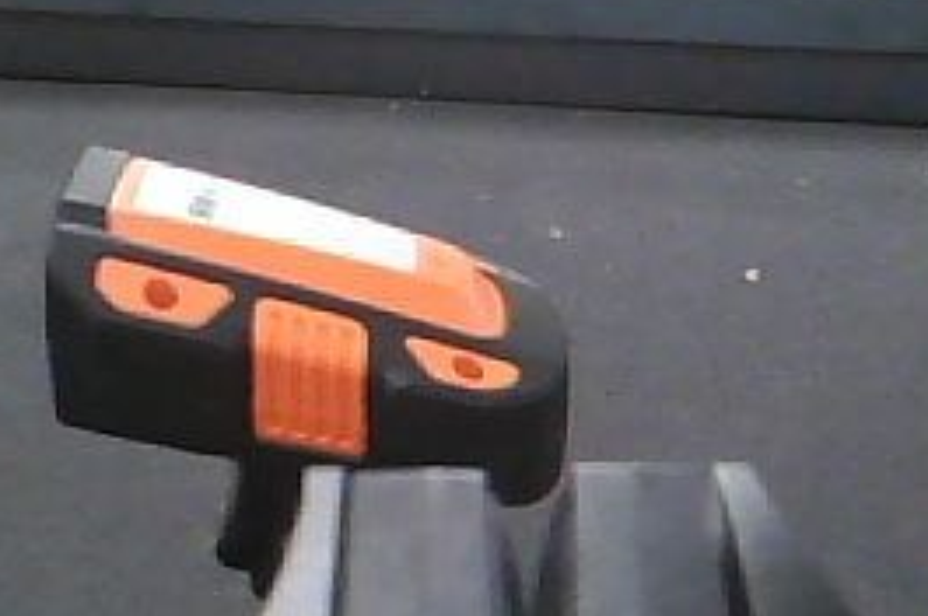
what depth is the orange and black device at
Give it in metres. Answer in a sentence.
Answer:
The estimated depth of the orange and black device from the camera is 0.311 m.
